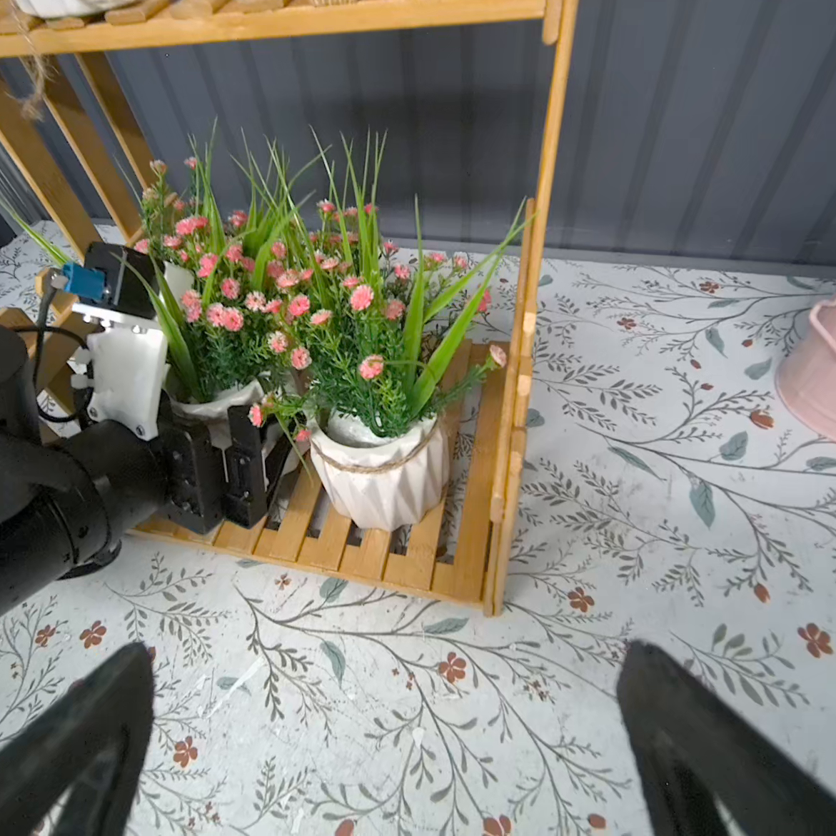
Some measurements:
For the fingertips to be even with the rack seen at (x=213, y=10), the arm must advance 183 mm.
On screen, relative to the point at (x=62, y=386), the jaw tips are lower.
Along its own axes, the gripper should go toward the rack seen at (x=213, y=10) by 79 mm to the left and 135 mm up.
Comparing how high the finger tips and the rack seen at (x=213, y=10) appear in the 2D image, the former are lower.
